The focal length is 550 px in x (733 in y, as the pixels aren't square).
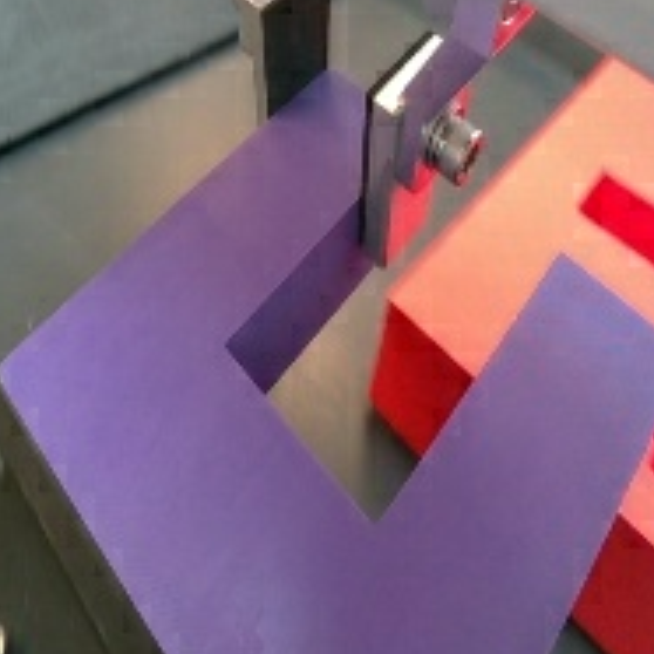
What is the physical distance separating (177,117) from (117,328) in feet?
0.809

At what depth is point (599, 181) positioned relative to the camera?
0.269 metres

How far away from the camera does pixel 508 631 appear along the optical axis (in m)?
0.095

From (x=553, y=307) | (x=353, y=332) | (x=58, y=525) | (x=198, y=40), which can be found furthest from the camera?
(x=198, y=40)

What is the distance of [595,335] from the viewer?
12.3 cm

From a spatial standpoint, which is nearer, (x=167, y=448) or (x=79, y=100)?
(x=167, y=448)

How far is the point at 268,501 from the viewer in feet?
0.341

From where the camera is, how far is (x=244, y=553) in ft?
0.324

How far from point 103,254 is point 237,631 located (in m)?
0.217

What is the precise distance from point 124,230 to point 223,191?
0.169 metres

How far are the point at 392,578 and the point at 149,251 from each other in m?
0.077

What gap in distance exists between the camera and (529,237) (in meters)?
0.235

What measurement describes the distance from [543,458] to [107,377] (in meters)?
0.089

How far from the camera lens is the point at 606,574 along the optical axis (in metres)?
0.188

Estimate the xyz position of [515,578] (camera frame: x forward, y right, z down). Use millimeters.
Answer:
(99, 33, 33)

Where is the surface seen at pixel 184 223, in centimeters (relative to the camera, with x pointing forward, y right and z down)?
(13.3, -3.5, -1.9)

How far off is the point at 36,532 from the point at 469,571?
0.163 m

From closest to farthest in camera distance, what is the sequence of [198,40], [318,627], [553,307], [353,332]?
[318,627], [553,307], [353,332], [198,40]

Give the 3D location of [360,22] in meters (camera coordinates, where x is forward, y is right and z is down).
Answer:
(0.429, 0.026, -0.182)

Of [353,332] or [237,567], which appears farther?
[353,332]

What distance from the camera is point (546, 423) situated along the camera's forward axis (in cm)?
11.2

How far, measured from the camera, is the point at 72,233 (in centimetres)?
27.9

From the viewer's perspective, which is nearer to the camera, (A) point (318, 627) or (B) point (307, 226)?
(A) point (318, 627)
